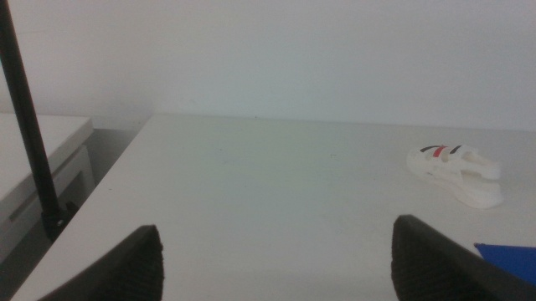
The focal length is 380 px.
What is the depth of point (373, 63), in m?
0.61
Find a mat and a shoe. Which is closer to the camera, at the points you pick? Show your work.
Mat: pixel (512, 259), depth ≈ 37.1 cm
Shoe: pixel (456, 170), depth ≈ 46.2 cm
Depths: 37.1 < 46.2
Answer: mat
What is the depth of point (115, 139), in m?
0.70
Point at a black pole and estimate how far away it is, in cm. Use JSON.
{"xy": [25, 125], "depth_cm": 42.8}
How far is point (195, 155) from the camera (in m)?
0.55
